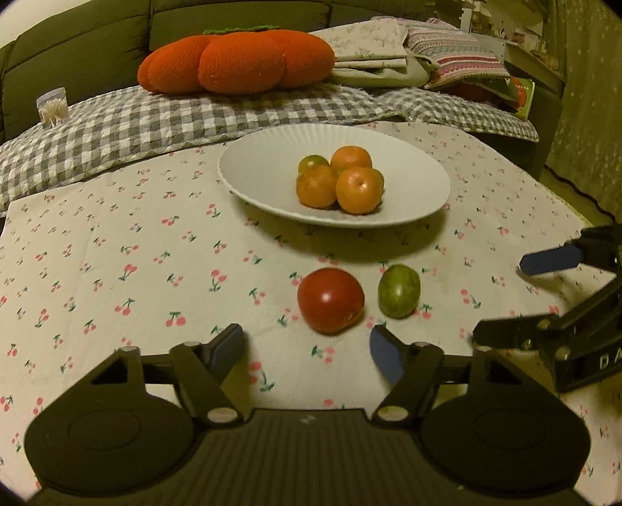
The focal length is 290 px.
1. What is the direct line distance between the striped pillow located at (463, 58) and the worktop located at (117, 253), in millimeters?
824 mm.
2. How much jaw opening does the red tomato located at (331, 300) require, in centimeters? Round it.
4 cm.
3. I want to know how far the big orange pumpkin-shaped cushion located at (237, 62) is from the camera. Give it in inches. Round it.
13 in.
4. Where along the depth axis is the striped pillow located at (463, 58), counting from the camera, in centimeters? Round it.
53 cm.
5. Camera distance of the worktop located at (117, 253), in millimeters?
207 mm.
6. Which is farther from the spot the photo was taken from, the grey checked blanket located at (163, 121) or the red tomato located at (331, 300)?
The grey checked blanket.
